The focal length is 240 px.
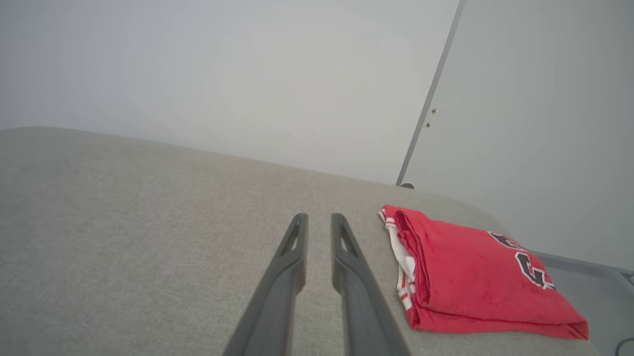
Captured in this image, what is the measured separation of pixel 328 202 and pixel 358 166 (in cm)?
33.7

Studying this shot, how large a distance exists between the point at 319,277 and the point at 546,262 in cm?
108.1

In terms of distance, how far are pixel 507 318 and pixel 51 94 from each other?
1162 millimetres

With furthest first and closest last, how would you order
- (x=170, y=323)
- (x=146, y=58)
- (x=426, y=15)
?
(x=146, y=58) → (x=426, y=15) → (x=170, y=323)

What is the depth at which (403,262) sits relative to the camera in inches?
11.03

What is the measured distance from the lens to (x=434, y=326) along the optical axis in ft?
0.744

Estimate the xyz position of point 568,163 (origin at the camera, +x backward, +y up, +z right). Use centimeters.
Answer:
(-68.0, 9.4, 73.1)

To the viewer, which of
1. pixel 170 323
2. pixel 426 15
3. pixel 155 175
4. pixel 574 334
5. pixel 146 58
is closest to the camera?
pixel 170 323

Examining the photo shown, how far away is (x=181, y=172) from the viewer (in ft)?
1.282

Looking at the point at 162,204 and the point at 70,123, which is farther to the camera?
the point at 70,123

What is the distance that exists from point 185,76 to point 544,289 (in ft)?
2.648

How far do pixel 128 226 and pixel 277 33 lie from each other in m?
0.501

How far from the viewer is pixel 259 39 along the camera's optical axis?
55.6 centimetres

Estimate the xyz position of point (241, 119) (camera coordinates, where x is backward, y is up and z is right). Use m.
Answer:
(-0.656, 0.207, -0.203)

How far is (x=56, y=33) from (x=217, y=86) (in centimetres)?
45.1

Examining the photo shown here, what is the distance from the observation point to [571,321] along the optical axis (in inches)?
9.84

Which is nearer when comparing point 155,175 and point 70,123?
point 155,175

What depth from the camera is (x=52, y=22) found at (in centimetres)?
57.6

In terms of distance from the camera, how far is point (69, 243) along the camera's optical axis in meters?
0.247

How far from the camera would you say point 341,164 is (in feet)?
2.262

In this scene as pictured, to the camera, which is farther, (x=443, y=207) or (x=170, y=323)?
(x=443, y=207)

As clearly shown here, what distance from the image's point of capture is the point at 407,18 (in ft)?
1.661

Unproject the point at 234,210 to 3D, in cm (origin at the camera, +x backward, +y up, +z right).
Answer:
(-32.5, -1.9, -11.1)
